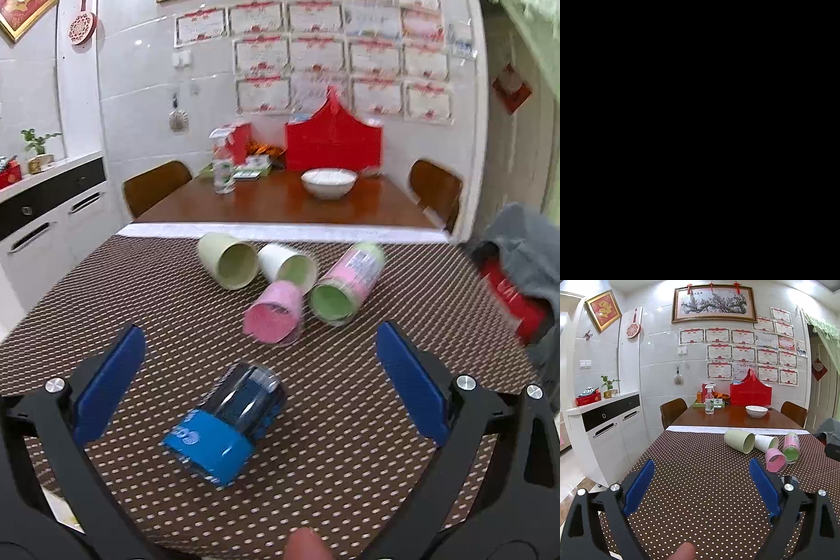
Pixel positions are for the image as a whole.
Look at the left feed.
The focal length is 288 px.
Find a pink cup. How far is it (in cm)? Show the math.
Position in the image: (274, 312)
Endpoints: (269, 343), (277, 280)
Span in the image = √((277 − 269)² + (343 − 280)²) = 64 px
Actual span ≈ 8.4 cm
Depth = focal length × actual span / span in the image = 288 × 8.4 / 64 = 37.8 cm
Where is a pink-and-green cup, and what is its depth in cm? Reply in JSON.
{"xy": [344, 284], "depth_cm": 35.3}
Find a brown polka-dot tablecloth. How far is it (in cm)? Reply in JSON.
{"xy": [351, 421], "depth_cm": 24.4}
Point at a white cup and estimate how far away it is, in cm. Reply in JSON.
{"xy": [288, 265], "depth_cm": 41.8}
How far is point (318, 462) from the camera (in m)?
0.206
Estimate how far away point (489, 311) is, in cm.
34.6
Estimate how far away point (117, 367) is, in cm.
8.5
